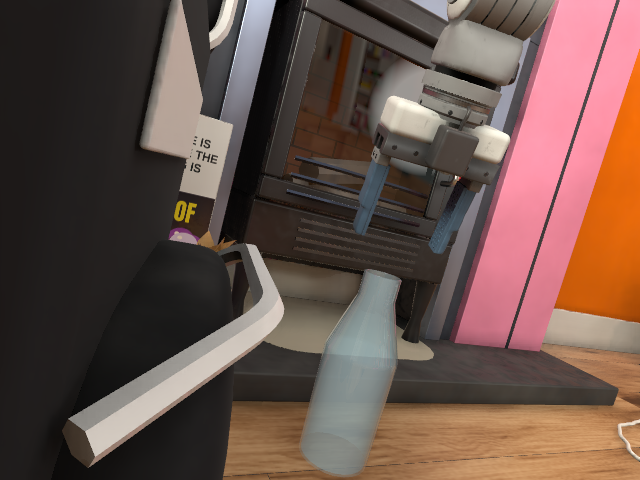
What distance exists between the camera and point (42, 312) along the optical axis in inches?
2.41

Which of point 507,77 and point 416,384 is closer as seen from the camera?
point 507,77

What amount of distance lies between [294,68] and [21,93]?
0.589 meters

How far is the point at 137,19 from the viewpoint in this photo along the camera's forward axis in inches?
2.64

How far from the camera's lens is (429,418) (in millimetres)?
616

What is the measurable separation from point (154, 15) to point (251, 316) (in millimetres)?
69

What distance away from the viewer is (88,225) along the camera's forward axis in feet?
0.223

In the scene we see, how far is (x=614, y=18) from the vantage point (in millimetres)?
901

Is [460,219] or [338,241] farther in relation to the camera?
[338,241]

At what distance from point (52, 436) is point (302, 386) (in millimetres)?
509

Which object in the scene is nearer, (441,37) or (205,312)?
(205,312)

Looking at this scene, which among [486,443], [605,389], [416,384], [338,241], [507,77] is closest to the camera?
[507,77]

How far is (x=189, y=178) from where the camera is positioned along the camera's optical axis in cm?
57.4

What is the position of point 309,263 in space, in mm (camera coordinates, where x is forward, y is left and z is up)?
(931, 23, -51)

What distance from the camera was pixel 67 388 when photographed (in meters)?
0.078

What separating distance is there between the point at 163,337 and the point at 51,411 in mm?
35

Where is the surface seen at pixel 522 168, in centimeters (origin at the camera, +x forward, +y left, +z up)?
(88.0, -41.4, 14.6)

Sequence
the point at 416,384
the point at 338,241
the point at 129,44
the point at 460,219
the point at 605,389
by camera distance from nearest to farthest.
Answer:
the point at 129,44, the point at 460,219, the point at 416,384, the point at 338,241, the point at 605,389

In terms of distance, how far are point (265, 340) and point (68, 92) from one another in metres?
0.607

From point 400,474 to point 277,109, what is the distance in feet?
1.583

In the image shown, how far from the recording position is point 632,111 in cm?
130.1

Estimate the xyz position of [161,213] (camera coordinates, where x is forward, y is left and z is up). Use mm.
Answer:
(169, 62, 10)

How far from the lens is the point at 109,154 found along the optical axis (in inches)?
2.73
